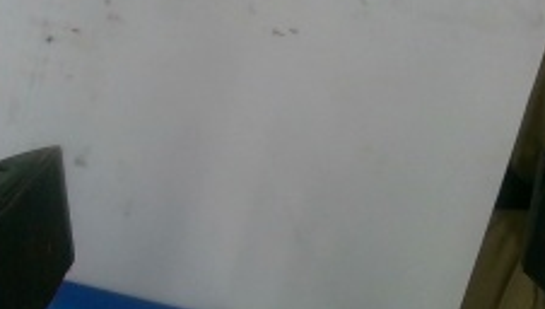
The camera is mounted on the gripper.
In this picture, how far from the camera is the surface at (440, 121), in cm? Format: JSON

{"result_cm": 32.7}

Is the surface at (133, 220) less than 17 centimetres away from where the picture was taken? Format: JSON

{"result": false}

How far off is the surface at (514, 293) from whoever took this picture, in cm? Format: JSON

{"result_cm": 45.6}

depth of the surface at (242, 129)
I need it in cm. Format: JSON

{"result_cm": 31.4}

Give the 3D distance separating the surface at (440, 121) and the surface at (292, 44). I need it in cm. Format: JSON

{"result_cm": 10.2}

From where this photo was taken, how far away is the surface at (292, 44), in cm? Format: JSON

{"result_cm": 31.1}

